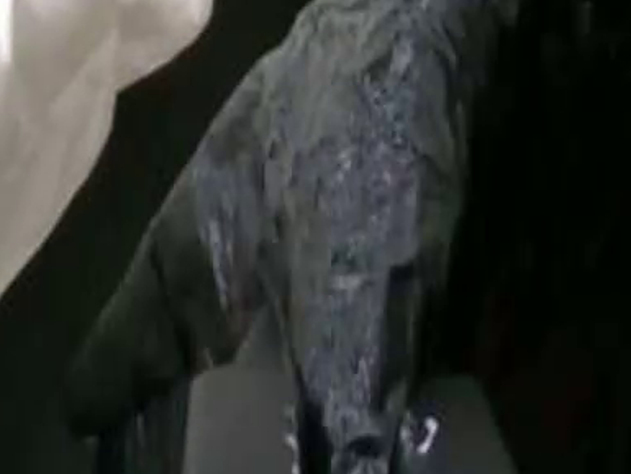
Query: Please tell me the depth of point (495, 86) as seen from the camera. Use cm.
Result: about 15.2 cm
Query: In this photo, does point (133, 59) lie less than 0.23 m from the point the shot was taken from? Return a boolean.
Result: false
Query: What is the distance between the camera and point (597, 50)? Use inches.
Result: about 6.8 in
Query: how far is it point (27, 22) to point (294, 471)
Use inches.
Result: about 8.2 in
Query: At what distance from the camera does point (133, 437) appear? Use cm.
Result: about 16.6 cm
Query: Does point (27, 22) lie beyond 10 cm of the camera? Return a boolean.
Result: true
